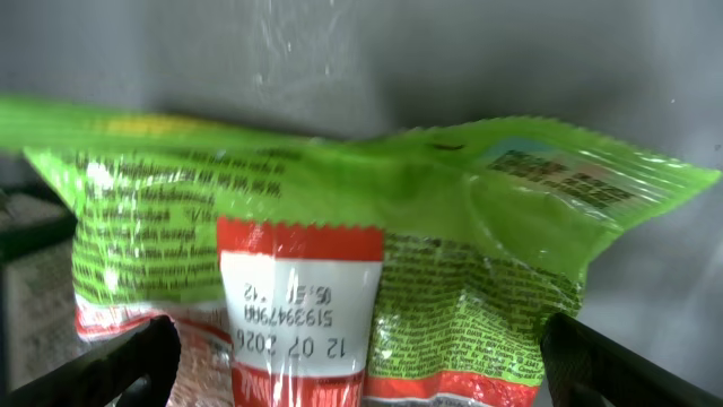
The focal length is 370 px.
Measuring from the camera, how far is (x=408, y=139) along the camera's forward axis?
0.092 m

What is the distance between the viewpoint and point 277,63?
0.310 ft

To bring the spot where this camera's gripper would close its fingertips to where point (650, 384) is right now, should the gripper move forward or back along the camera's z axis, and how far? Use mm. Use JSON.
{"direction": "back", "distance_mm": 34}

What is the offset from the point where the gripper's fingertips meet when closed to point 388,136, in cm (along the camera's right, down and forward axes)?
(0.8, -5.1, 0.1)

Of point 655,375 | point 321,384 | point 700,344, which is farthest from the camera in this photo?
point 700,344

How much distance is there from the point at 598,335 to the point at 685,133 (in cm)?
5.5

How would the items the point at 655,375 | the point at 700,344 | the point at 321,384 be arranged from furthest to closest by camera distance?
the point at 700,344 > the point at 321,384 > the point at 655,375

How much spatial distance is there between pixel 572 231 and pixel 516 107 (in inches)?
1.33

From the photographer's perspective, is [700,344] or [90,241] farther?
[700,344]

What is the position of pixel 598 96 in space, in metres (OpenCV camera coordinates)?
(0.058, -0.027, 0.090)

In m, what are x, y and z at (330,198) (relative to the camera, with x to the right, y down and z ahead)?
(-0.007, -0.001, 0.082)

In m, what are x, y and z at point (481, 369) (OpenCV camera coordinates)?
(0.032, 0.044, 0.097)

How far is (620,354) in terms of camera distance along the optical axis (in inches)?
2.78

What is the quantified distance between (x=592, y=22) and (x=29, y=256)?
15.2 centimetres

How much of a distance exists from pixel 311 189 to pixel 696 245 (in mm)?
104

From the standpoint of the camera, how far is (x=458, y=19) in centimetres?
8.7

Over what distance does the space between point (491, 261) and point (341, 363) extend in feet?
0.144

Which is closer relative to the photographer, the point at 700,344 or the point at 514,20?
the point at 514,20

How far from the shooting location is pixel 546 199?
91 millimetres

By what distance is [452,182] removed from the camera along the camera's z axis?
0.298ft

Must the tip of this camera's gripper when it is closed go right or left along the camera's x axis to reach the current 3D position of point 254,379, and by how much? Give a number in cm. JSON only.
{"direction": "left", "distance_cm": 2.4}

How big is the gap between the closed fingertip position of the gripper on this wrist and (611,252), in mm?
73

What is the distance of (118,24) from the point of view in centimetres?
9.4

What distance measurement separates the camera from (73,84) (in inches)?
3.95

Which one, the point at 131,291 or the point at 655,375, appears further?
the point at 131,291

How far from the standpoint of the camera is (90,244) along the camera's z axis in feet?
0.285

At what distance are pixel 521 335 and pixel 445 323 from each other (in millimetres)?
20
